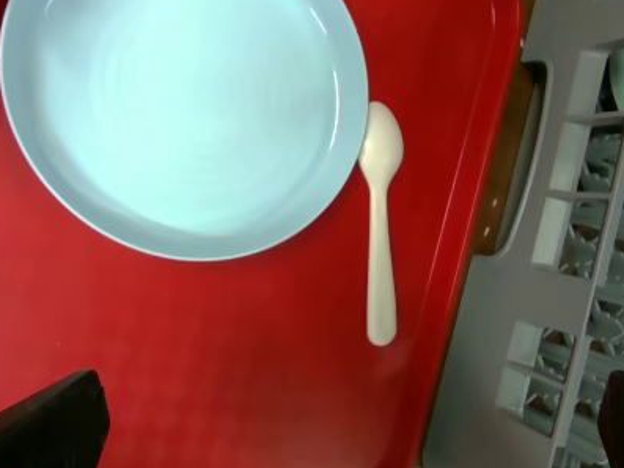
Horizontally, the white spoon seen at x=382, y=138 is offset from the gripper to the right.
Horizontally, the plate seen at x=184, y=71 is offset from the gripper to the left.
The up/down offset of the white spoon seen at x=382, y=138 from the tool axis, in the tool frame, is 26 mm down.
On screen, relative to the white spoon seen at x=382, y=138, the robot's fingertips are lower.
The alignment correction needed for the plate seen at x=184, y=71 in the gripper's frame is 93 mm left and 22 mm up.
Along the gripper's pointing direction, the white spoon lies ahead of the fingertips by 243 mm.
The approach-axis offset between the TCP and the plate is 212 mm.
